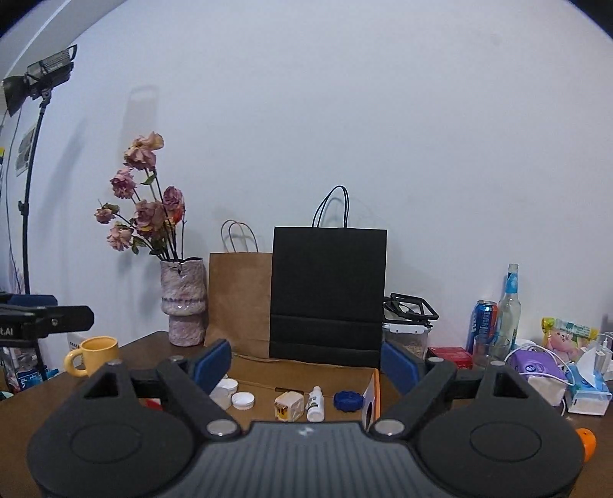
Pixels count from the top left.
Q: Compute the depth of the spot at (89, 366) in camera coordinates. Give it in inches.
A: 17.9 in.
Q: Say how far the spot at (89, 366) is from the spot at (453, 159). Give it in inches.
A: 38.5 in.
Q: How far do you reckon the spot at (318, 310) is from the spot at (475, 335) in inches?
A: 15.7 in.
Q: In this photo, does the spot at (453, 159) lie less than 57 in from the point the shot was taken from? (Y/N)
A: Y.
